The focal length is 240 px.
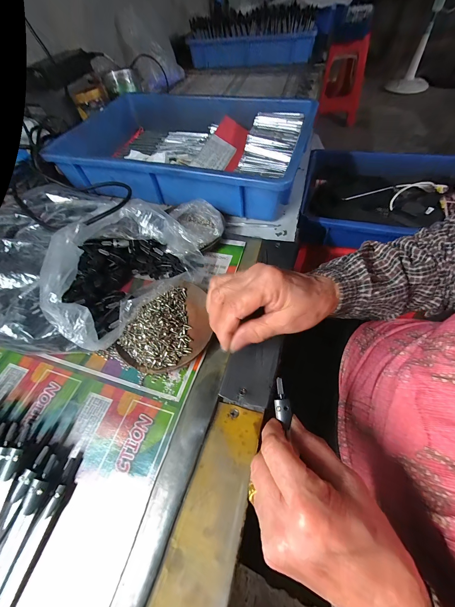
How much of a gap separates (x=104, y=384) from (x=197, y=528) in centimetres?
15.7

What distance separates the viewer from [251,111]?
0.48 meters

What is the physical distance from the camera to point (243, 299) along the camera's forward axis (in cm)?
20.0

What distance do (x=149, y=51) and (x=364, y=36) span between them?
178.0cm

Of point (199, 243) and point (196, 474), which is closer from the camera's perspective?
point (196, 474)

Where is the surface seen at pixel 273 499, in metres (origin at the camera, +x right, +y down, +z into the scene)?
(0.029, 0.123, 0.151)

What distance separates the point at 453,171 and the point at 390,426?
0.66 meters

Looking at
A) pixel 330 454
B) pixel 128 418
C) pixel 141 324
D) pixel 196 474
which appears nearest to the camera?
pixel 330 454

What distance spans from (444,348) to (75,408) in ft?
1.15

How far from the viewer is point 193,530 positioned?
0.19 m

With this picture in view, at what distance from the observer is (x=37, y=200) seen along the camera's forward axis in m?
0.35

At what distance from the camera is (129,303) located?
262 millimetres

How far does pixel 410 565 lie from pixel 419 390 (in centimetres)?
13.2

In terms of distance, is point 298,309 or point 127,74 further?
point 127,74

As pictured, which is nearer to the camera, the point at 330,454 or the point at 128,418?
the point at 330,454

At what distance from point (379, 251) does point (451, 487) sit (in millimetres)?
220

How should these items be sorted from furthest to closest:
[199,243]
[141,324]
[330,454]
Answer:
[199,243] → [141,324] → [330,454]

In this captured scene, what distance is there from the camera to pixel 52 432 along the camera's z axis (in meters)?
0.23

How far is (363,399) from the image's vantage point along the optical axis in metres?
0.29

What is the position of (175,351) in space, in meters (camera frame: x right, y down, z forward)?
(-0.056, 0.052, 0.259)

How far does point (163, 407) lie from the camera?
0.24 metres

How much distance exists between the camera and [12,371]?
0.27m

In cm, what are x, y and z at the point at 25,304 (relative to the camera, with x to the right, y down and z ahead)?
(-21.5, 0.2, 25.5)
